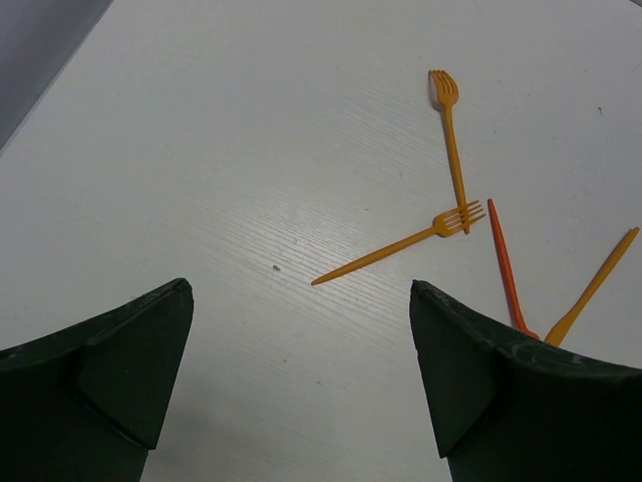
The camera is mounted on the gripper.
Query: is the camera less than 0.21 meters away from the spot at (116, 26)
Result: no
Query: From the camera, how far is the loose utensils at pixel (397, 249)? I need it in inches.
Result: 14.5 inches
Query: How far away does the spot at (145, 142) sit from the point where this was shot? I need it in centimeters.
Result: 35.1 centimeters
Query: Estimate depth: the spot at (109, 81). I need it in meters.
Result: 0.357 meters
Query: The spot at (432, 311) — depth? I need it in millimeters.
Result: 120 millimeters
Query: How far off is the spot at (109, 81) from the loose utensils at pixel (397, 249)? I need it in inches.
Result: 12.1 inches
